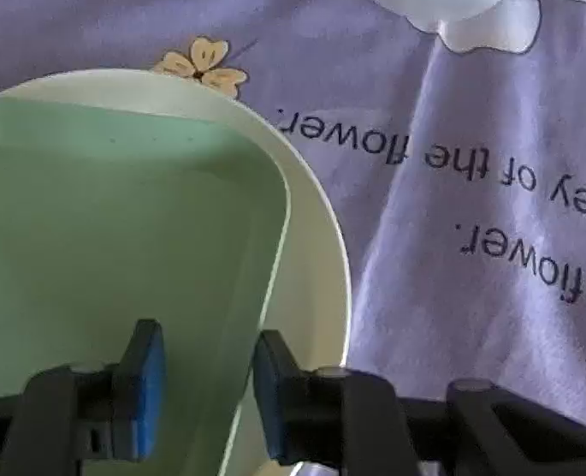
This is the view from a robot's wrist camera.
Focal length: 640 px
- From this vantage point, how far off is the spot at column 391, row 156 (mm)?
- about 233 millimeters
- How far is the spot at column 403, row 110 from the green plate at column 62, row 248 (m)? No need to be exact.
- about 0.14 meters
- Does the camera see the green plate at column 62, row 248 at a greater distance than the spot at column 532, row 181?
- nope
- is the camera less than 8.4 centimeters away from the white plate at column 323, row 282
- nope
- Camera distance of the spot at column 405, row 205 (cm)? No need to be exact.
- about 22 centimeters
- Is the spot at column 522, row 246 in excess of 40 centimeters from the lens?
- nope
